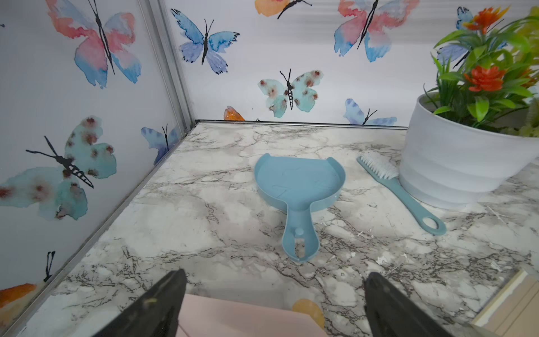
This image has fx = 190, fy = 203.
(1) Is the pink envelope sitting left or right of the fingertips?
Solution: Left.
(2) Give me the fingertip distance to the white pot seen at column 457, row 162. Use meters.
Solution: 0.233m.
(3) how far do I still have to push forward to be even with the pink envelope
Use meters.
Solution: 0.034m.
